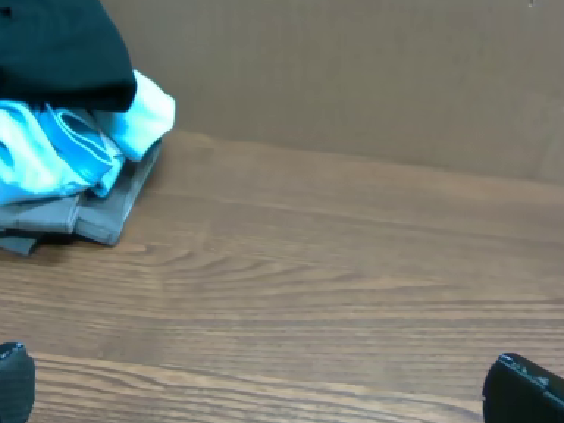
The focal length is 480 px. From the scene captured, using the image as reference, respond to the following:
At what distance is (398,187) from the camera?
567mm

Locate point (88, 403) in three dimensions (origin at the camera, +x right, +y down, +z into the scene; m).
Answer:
(-0.109, 0.108, 0.266)

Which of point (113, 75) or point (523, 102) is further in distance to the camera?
point (523, 102)

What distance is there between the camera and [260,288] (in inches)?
14.78

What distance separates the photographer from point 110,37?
0.38 meters

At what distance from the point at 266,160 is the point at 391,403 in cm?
33.7

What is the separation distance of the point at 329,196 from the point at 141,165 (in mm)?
200

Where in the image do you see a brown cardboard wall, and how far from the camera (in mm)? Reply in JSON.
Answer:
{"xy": [409, 38], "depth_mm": 549}

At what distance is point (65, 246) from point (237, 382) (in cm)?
18.5

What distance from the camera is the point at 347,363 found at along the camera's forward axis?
1.068ft

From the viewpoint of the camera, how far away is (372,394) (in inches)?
12.07

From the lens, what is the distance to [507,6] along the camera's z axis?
0.53m

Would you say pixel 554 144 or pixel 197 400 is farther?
pixel 554 144

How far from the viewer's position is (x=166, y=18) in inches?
20.86

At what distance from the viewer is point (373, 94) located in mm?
585

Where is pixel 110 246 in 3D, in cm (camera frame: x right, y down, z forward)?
(-14.1, 2.8, 38.7)

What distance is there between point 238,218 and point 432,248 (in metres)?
0.19

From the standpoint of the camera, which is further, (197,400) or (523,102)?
(523,102)
